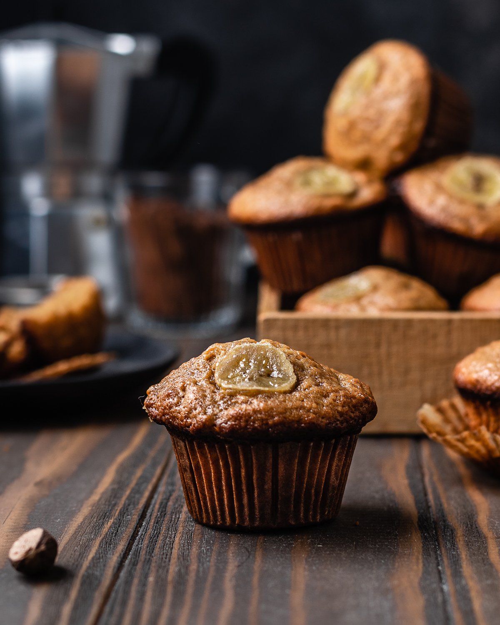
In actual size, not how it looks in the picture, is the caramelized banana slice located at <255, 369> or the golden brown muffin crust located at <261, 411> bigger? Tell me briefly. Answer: The golden brown muffin crust is bigger in reality.
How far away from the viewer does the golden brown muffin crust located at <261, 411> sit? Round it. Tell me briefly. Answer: The golden brown muffin crust located at <261, 411> sits about 0.38 meters away.
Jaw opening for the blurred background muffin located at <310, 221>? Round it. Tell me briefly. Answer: Something like 0.08 meters.
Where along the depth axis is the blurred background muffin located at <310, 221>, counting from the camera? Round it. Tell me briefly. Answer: That's 0.57 meters.
